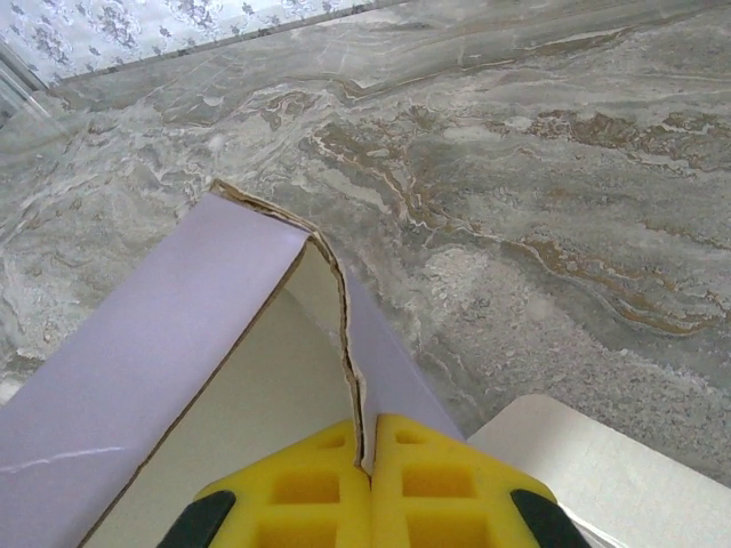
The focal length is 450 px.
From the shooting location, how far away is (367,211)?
0.283m

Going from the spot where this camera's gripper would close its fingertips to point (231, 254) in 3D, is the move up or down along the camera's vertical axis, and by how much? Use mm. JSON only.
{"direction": "up", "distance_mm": 39}

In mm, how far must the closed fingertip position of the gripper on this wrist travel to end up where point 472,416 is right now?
115

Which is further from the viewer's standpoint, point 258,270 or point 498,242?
point 498,242

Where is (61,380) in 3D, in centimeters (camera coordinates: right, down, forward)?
(-5.7, 2.0, 8.3)

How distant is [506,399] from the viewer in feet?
0.640

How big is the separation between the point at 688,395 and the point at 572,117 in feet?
0.580

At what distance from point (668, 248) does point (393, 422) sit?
0.618 ft

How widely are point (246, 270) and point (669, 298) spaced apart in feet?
0.640

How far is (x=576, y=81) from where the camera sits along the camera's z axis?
0.291m

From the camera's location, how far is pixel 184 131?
1.347ft

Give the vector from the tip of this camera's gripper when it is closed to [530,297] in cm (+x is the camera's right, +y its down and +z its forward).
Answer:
(7.9, -2.4, 12.5)

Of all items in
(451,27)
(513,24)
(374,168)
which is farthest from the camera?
(451,27)

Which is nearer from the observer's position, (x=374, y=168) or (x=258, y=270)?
(x=258, y=270)

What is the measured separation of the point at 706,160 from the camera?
0.753 ft

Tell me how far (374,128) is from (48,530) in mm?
302

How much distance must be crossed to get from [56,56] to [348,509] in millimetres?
736

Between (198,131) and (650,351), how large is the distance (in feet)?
1.261

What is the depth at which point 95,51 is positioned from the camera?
56.6cm

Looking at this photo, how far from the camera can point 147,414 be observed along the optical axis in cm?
7.4

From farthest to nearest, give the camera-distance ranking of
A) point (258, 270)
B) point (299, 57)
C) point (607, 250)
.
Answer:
point (299, 57), point (607, 250), point (258, 270)

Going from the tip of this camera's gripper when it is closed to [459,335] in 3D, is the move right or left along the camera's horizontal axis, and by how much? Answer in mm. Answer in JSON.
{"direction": "right", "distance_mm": 44}

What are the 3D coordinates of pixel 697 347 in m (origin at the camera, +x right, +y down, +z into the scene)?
(0.137, 0.030, 0.183)

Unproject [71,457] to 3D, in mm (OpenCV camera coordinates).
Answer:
(-49, 31, 74)

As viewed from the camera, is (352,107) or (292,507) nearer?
(292,507)

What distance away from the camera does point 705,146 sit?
0.234 metres

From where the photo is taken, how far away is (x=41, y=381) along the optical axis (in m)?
0.084
